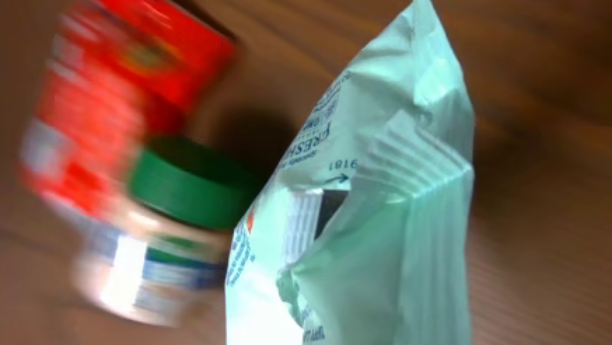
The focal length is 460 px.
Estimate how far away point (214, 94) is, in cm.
27.4
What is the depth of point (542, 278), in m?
0.211
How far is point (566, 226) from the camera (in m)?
0.207
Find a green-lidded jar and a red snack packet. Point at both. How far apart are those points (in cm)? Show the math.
Green-lidded jar: at (154, 257), depth ≈ 21.2 cm
Red snack packet: at (139, 58), depth ≈ 25.8 cm
Offset across the image ≈ 11.1 cm
Depth offset = 25.8 - 21.2 = 4.6 cm
Total distance = √(offset across the image² + depth offset²) = √(11.1² + 4.6²) = 12.0 cm
